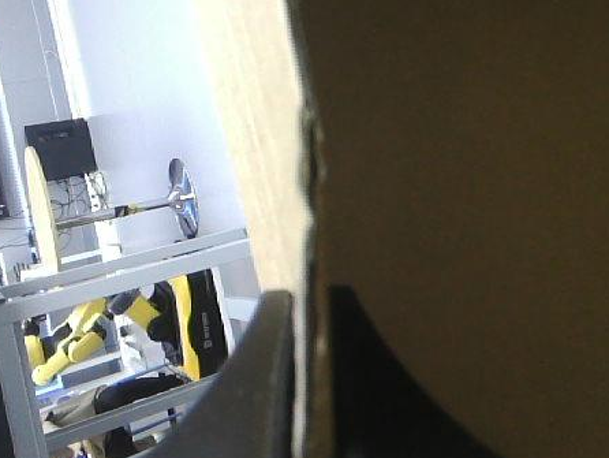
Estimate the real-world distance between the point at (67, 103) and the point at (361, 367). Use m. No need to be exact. 5.0 metres
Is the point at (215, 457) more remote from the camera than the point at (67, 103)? no
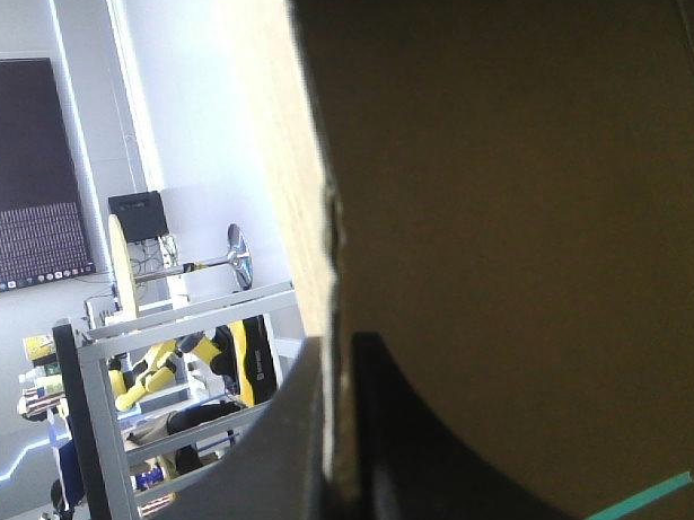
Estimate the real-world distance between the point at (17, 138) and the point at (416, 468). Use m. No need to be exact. 5.1 metres
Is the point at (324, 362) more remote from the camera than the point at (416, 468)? yes
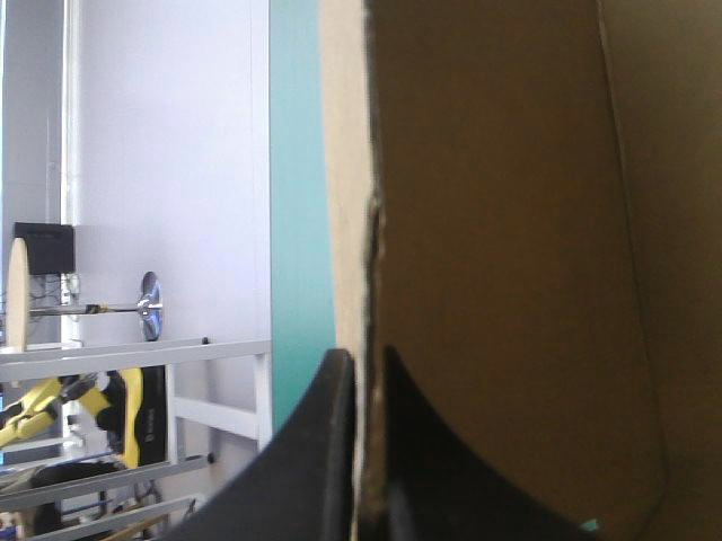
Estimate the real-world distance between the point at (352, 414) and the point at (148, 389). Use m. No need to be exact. 2.8 metres
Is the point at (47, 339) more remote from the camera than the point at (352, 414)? yes
